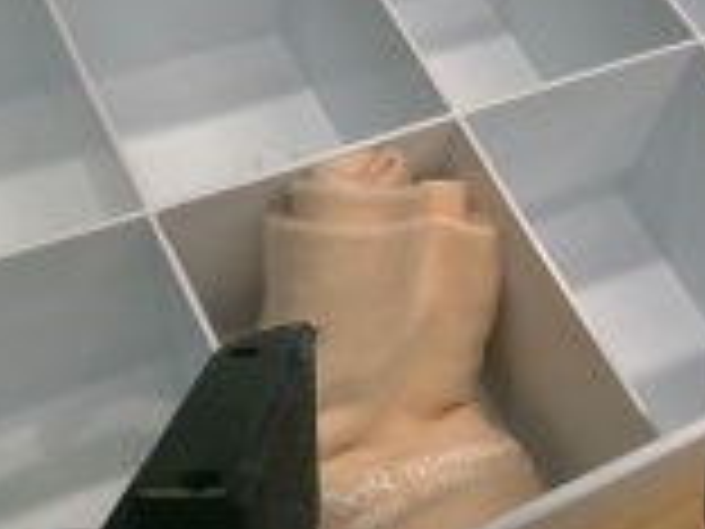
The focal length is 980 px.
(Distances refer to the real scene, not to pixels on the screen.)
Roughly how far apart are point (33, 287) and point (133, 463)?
0.049 meters

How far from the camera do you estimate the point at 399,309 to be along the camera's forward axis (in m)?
0.179

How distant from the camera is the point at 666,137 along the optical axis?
0.230 meters

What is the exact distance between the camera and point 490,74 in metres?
0.272

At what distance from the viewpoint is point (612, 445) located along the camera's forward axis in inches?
6.80

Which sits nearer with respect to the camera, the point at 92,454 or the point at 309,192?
the point at 309,192

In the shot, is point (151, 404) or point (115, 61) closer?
point (151, 404)

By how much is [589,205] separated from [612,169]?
1.3 cm

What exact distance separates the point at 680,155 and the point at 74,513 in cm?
15.6

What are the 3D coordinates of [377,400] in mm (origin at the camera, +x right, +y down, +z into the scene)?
(5, 25, 178)

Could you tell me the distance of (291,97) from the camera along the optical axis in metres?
0.260

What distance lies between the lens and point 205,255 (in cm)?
19.0

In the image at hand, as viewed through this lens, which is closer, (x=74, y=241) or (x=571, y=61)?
(x=74, y=241)

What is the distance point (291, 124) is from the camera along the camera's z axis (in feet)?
0.838

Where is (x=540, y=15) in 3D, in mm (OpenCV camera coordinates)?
(50, -66, 264)

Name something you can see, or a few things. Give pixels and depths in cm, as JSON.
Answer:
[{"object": "rolled peach cloth", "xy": [408, 350], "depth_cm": 18.5}]

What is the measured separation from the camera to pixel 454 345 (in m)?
0.192
